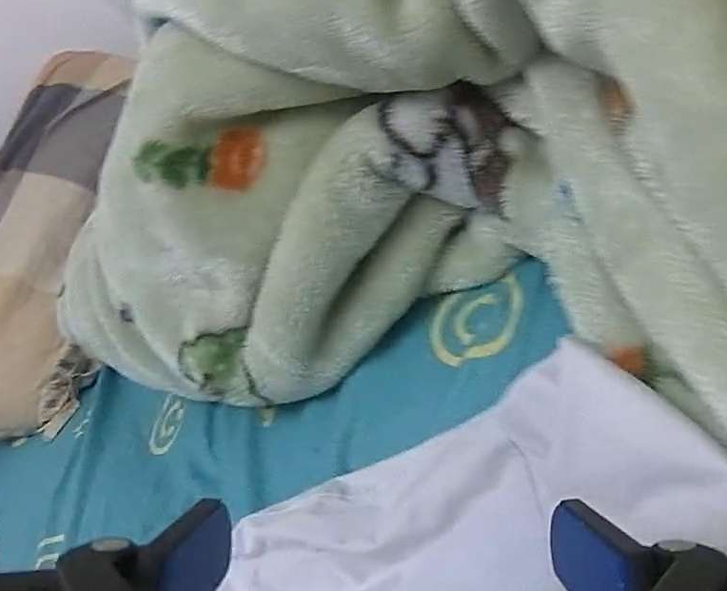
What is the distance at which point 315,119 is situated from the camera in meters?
0.438

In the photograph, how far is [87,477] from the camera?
0.677 m

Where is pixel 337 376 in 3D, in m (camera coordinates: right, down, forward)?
(-0.018, 0.055, 0.481)

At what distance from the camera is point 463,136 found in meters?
0.406

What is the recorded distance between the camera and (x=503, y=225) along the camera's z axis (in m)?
0.431

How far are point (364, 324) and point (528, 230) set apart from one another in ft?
0.440

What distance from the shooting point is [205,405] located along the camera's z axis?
0.617 m

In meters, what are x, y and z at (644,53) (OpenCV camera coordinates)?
(0.091, -0.080, 0.210)

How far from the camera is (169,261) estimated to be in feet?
1.580

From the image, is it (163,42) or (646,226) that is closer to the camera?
(646,226)

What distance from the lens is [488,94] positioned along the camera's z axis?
40.6cm

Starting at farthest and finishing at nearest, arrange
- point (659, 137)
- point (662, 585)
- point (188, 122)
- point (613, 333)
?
point (188, 122) → point (613, 333) → point (659, 137) → point (662, 585)

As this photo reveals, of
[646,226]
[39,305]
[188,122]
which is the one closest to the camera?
[646,226]

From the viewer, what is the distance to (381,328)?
1.552 feet

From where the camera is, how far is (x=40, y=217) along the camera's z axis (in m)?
0.972

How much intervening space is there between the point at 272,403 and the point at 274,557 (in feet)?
0.413

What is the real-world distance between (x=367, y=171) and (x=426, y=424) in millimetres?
154

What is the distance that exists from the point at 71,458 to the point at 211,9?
54.3 cm

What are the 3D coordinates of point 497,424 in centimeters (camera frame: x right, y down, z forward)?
(6.7, 6.4, 34.6)

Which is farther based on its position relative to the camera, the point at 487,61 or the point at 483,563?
the point at 487,61

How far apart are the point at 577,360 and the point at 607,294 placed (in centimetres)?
3.8

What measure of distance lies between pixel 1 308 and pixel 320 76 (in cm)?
72.3

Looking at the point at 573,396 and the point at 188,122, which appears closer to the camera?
the point at 573,396
